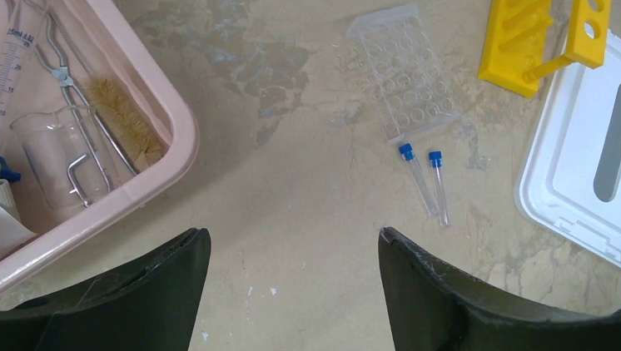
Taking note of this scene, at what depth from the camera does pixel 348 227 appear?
365 mm

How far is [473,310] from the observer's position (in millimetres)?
67

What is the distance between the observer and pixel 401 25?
0.406 metres

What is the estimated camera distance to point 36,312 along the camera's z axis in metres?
0.063

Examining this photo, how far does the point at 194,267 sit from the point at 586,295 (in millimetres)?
496

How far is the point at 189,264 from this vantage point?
0.122 metres

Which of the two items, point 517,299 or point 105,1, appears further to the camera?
point 105,1

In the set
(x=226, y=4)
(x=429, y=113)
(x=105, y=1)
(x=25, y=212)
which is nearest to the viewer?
(x=105, y=1)

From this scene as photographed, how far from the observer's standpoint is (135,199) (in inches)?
7.33

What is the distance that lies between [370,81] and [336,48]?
5.1 cm

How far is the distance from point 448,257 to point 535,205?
124mm

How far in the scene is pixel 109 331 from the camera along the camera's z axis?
0.243ft

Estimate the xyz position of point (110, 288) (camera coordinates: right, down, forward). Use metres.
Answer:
(-0.047, 0.026, 0.083)

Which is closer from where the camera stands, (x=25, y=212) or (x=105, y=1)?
(x=105, y=1)

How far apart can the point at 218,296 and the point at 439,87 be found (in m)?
0.327

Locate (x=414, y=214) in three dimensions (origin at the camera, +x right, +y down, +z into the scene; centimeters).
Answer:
(11.3, 4.2, 38.6)

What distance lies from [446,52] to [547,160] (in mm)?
175

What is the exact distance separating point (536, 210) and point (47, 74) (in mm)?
518

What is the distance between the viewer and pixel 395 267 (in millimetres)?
119

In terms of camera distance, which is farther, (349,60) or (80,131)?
(349,60)

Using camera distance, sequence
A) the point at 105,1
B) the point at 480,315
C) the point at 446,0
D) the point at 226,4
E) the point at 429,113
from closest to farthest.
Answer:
the point at 480,315 → the point at 105,1 → the point at 226,4 → the point at 429,113 → the point at 446,0

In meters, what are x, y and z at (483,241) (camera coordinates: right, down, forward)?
(0.195, 0.075, 0.402)

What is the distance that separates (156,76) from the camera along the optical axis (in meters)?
0.196
